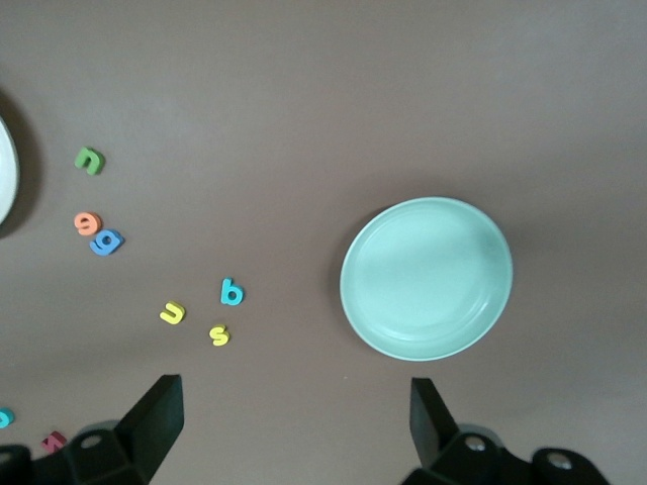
* **the green plate at pixel [427, 278] side relative to gripper (left/right):** Right
